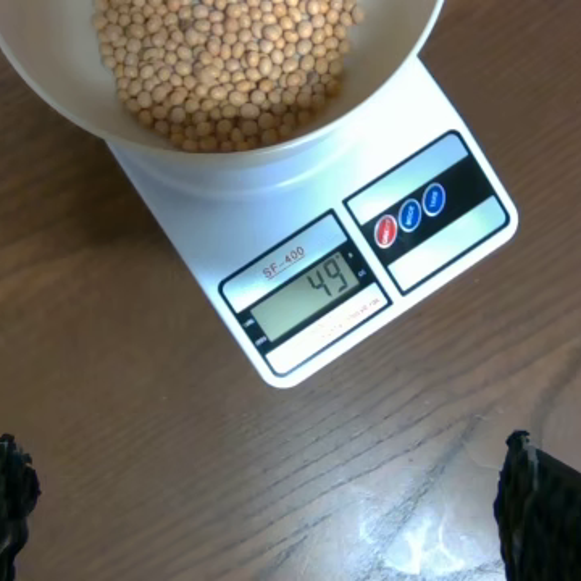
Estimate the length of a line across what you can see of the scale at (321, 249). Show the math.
True size ≈ 15.1 cm
Opposite edges: (192, 271), (450, 102)
Size in the image = sqrt((450 - 192)^2 + (271 - 102)^2) = 308 px
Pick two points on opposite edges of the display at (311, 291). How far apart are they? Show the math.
True size ≈ 5.1 cm
Opposite edges: (260, 325), (348, 268)
Size in the image = sqrt((348 - 260)^2 + (325 - 268)^2) = 105 px
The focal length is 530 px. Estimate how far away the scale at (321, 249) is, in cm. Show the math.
Depth = focal length * true size / size in the image = 530 * 15.1 / 308 = 26.0 cm
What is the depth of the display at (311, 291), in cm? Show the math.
Depth = focal length * true size / size in the image = 530 * 5.1 / 105 = 25.7 cm
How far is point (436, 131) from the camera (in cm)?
25.6
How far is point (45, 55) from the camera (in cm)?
19.8
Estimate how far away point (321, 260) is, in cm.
25.3
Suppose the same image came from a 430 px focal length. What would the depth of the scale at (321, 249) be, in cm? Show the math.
Depth = focal length * true size / size in the image = 430 * 15.1 / 308 = 21.1 cm
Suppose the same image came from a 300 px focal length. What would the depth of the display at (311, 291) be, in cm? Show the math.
Depth = focal length * true size / size in the image = 300 * 5.1 / 105 = 14.6 cm
